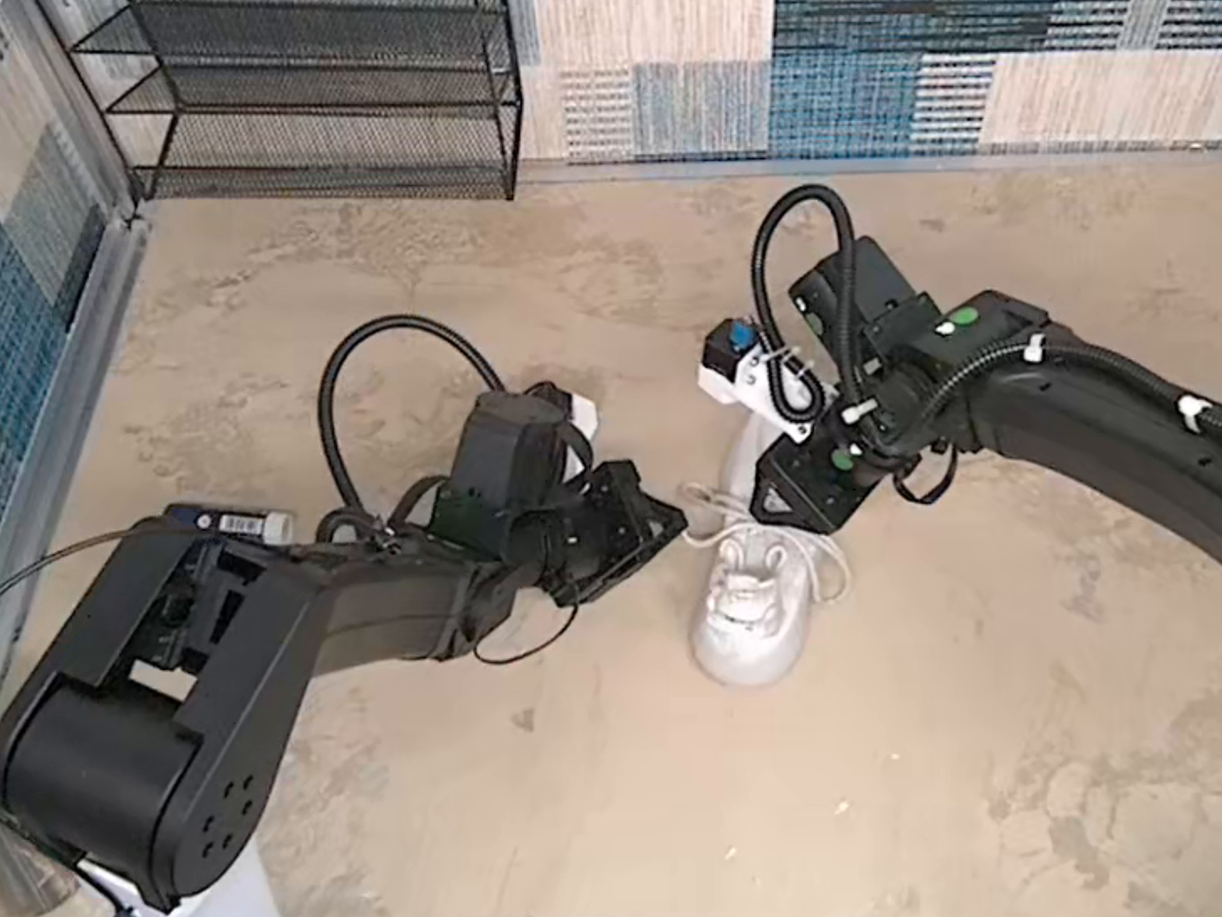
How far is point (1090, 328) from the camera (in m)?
1.107
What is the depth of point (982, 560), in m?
0.959
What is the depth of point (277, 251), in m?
1.173
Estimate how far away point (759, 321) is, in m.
0.834
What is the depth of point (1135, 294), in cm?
113.3
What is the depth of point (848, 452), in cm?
79.3
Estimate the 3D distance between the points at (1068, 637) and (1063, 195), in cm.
45.0
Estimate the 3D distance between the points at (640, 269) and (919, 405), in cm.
50.5
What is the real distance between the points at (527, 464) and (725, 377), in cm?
14.7
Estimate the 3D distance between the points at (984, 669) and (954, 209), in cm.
45.0
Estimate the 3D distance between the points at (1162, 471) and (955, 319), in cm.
15.6
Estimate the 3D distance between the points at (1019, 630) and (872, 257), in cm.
34.7
